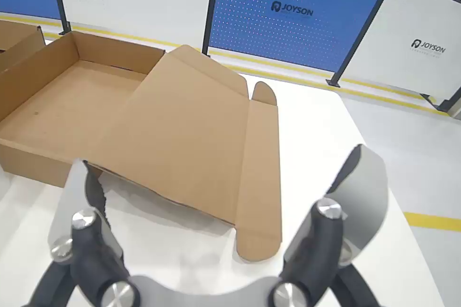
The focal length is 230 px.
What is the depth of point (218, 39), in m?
2.323
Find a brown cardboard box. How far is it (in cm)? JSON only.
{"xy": [174, 121], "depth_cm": 35.1}
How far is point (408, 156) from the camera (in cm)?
176.8
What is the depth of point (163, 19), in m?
2.222
